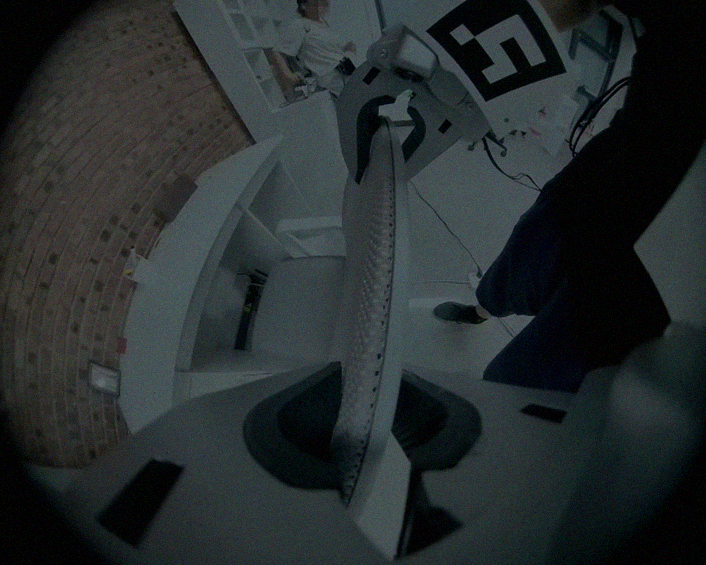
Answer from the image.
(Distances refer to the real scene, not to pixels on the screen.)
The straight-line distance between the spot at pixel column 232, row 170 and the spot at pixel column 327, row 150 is eighty-one centimetres.
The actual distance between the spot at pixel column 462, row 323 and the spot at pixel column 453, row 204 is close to eighty-four centimetres.
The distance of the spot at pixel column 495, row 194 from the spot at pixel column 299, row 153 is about one hundred fifty-five centimetres.
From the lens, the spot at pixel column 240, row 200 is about forty-four centimetres away.
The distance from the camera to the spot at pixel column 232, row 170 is fifty centimetres.
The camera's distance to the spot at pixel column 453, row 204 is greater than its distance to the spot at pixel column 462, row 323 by twenty-nine centimetres.
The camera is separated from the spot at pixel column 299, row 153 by one hundred six centimetres.
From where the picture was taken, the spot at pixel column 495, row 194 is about ninety-nine centimetres away.
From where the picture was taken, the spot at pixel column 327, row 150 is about one hundred four centimetres away.
